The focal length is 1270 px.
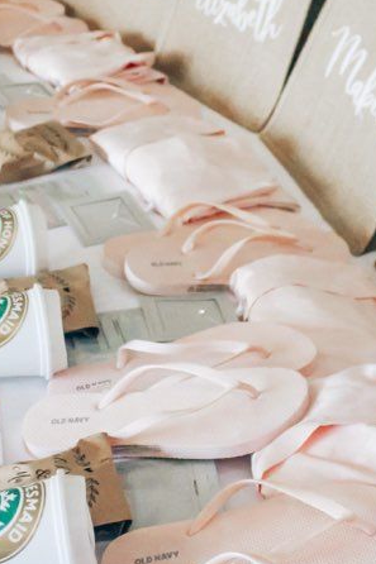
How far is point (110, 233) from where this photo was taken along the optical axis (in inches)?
60.0

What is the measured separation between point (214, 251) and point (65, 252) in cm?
18

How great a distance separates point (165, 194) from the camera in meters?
1.55

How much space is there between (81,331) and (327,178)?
49 centimetres

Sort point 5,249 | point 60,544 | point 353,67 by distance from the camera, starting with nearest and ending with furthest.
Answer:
point 60,544 < point 5,249 < point 353,67

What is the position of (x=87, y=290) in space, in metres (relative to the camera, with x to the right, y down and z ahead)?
(-0.10, 0.01, 1.33)

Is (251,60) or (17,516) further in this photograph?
(251,60)

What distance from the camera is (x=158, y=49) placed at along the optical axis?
2058 mm

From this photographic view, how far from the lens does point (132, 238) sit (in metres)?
1.48

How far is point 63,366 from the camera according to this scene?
48.6 inches

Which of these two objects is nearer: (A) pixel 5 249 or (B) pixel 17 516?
(B) pixel 17 516

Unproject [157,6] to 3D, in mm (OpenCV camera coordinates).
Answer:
(-51, -458, 2084)

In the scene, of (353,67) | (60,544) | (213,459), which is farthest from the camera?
(353,67)

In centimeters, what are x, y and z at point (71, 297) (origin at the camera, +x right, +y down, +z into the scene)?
(-12, 2, 131)

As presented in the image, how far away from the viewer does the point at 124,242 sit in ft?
4.84

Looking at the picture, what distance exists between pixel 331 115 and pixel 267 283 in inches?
17.1

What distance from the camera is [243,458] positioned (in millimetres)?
1158

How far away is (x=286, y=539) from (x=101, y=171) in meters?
0.79

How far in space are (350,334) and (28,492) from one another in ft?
1.32

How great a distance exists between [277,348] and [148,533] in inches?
10.1

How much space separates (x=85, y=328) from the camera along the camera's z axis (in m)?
1.30

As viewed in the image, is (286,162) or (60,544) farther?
(286,162)

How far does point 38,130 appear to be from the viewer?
5.67 ft
